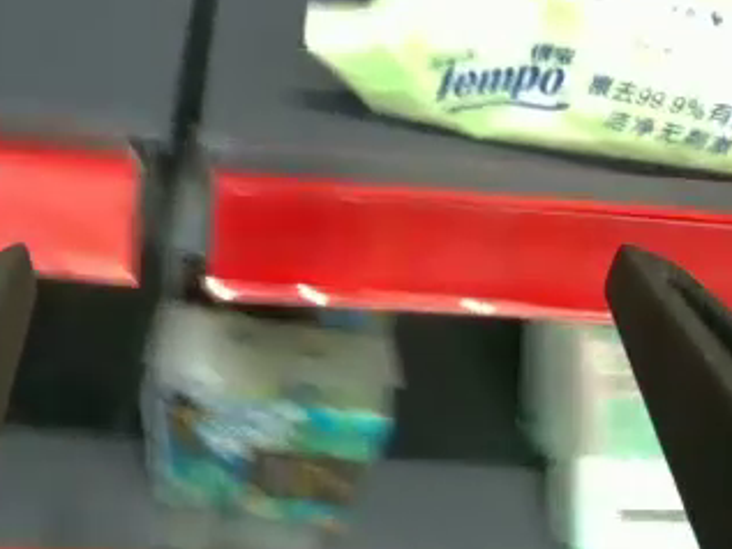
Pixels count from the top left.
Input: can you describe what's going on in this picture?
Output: it's a close-up of dark grey shelves with bright red strips along the front edge, seen between two dark gripper fingers. a pale green tempo packet lies on the upper shelf, and below it there's a blurry package with blue, teal and brown on it. some white and green items are also partly visible at the lower right.
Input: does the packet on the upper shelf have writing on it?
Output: yes, it does
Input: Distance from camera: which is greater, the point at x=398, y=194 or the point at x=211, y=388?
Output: The point at x=211, y=388.
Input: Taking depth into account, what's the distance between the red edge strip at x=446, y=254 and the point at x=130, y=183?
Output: 9.8 centimeters.
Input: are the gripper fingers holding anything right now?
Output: no, nothing's between them
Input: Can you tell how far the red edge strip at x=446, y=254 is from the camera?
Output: 23.8 centimeters.
